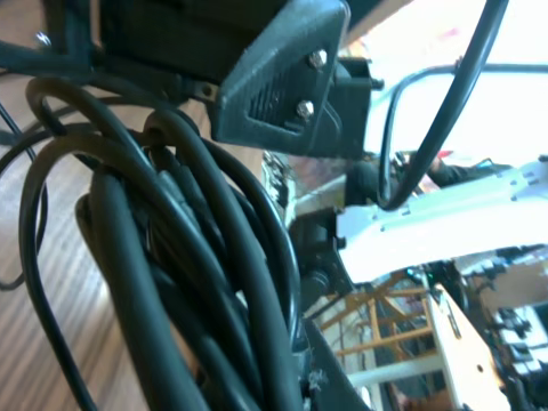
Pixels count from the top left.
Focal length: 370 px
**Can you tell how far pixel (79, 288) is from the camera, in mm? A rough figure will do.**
302 millimetres

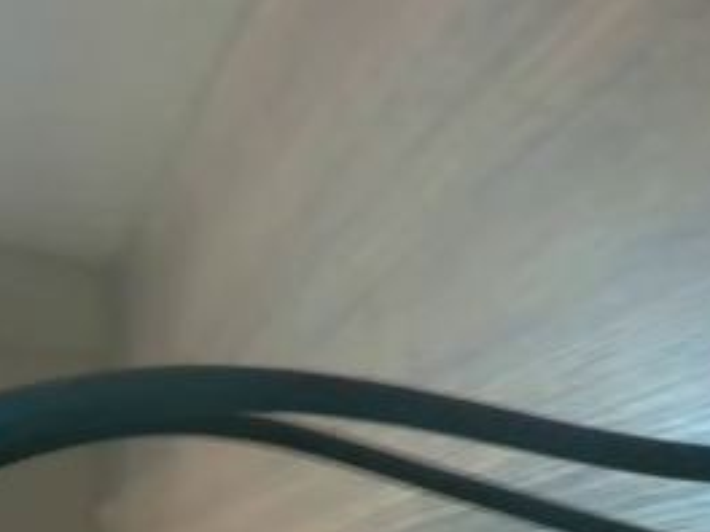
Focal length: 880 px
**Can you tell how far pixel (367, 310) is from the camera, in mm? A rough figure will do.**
399 millimetres

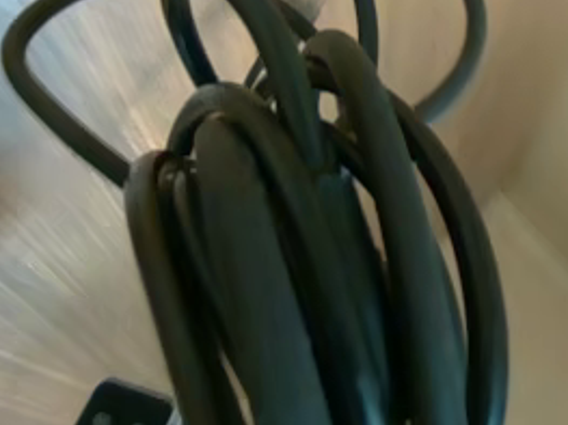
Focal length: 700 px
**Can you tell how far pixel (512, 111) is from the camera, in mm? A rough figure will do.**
671 millimetres

